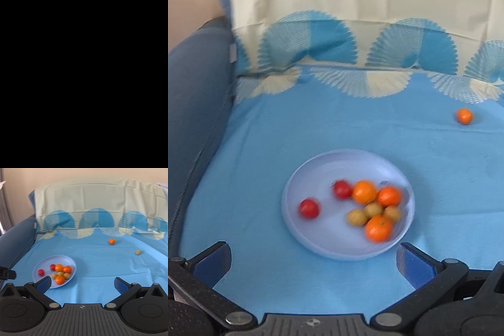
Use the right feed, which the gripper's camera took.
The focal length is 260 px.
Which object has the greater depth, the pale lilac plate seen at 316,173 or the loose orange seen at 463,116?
loose orange

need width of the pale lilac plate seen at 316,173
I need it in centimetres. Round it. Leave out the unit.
20

